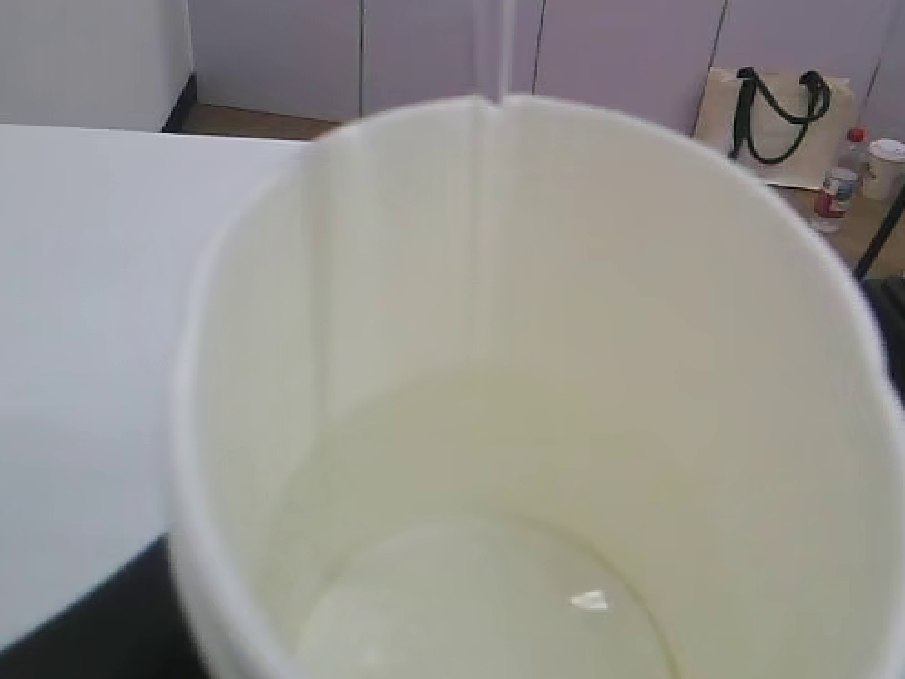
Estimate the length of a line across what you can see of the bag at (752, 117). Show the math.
True size ~ 37.4 cm
Edge pixels: (701, 104), (844, 140)
Apparent size = sqrt((844 - 701)**2 + (140 - 104)**2) = 147 px
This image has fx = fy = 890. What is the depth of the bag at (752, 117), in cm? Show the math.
Distance from the camera = focal length * true size / apparent size = 890 * 37.4 / 147 = 226.4 cm
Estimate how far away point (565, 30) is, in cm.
201.9
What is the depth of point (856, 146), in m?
2.23
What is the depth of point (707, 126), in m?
2.17
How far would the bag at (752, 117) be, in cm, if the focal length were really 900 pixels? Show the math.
Distance from the camera = focal length * true size / apparent size = 900 * 37.4 / 147 = 229.0 cm
